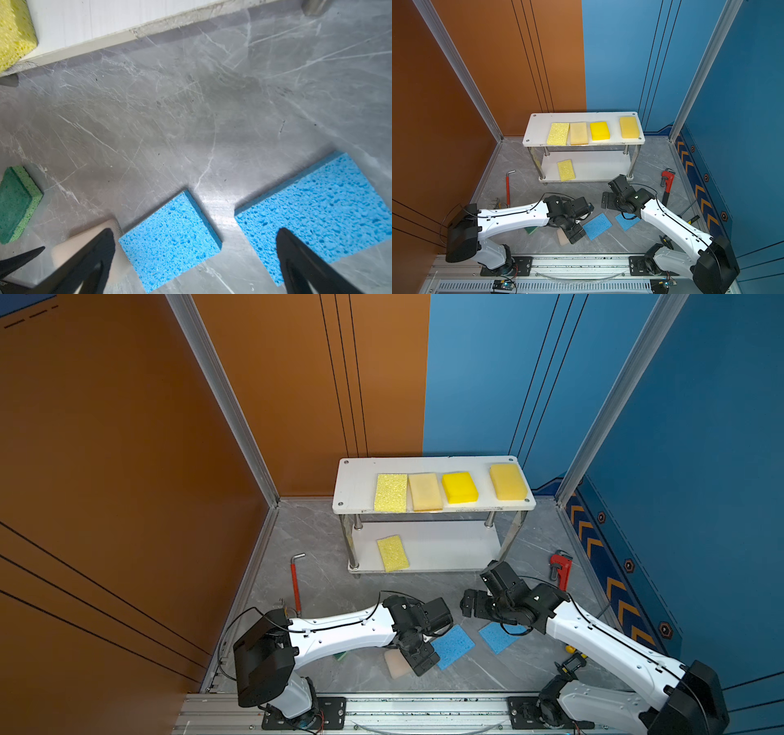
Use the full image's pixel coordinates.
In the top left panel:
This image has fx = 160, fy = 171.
Prompt: How far ahead of the fingertips is the dark green sponge located at x=13, y=206, measured along the gripper's pointing direction?
A) 139 mm B) 82 mm
Response: A)

Prompt: Does the end effector need a leftward or rightward shift to align with the dark green sponge located at x=13, y=206?
A) left B) right
Response: A)

